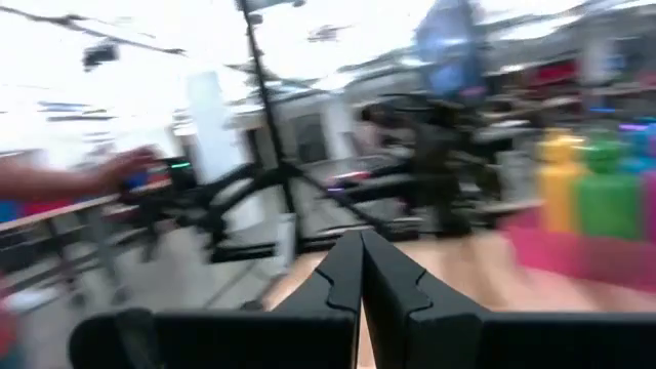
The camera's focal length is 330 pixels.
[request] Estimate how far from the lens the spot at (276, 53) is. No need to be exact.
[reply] About 18 feet
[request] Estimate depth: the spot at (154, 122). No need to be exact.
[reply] About 15 feet
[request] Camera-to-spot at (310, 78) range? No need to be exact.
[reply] About 18 feet
